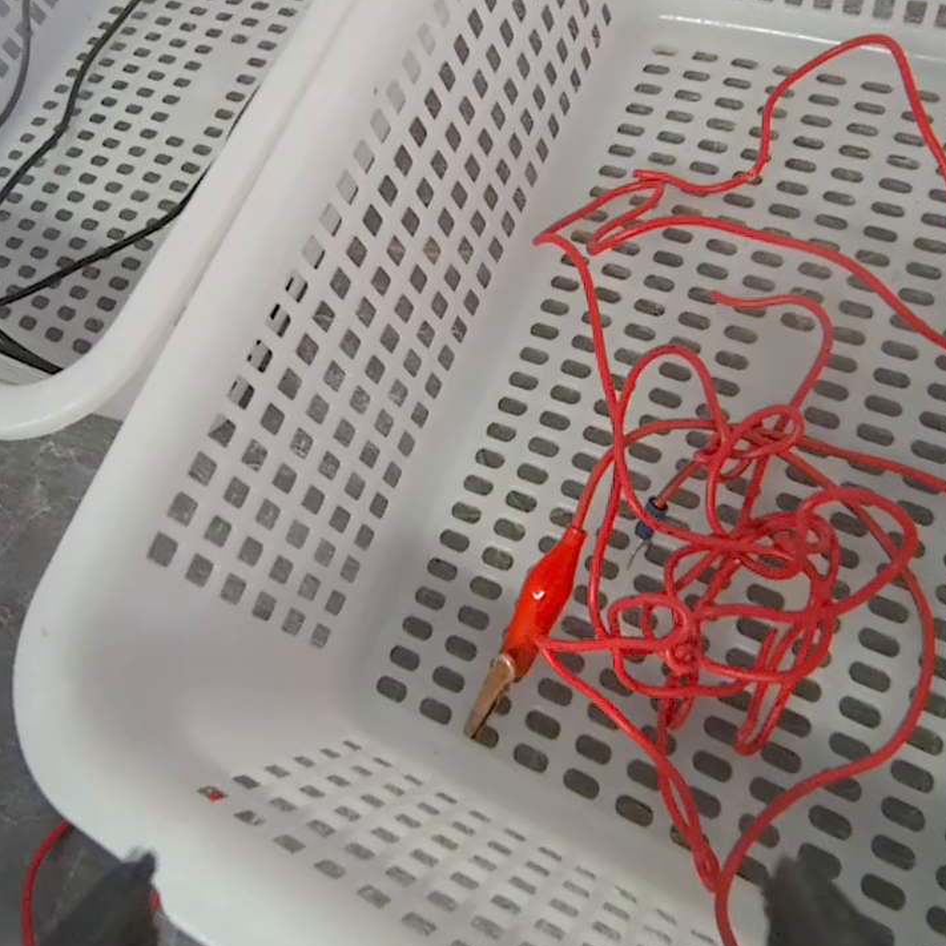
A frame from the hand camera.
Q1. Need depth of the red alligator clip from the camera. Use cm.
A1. 26.2 cm

